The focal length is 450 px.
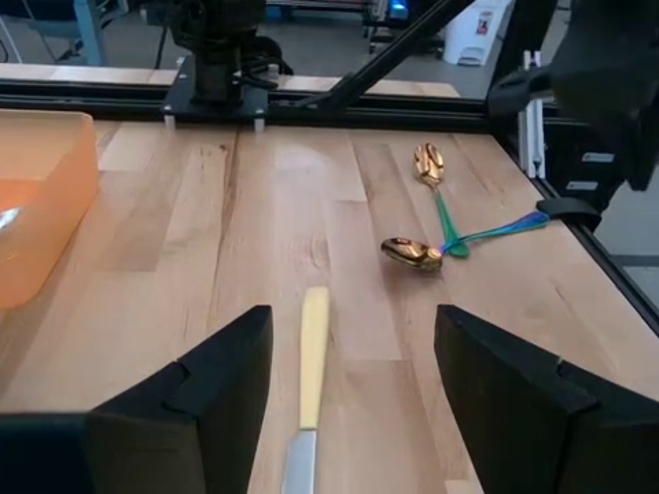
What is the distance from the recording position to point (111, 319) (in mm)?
298

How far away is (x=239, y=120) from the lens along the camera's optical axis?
52.4cm

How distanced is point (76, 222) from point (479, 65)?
3.437m

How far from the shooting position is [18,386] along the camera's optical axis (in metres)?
0.253

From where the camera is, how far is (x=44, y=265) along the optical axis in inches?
12.46

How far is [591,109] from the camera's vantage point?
28.0cm

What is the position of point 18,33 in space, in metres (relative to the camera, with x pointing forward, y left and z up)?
(1.992, 1.435, 0.985)

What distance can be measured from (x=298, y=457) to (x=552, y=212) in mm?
342

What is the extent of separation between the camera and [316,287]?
33.0cm

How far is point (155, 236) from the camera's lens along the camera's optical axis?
36.9 centimetres

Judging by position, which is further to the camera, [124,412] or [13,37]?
[13,37]

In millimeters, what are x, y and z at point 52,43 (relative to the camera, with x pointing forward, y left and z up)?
(2178, 1392, 1025)

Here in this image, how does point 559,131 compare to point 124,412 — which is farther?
point 559,131

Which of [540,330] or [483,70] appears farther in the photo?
[483,70]

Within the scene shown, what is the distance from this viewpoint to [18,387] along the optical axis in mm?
252

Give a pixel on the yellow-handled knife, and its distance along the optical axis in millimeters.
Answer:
(312, 360), 287 millimeters

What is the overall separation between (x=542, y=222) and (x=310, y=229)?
227 millimetres

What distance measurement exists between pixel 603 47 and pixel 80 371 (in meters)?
0.354
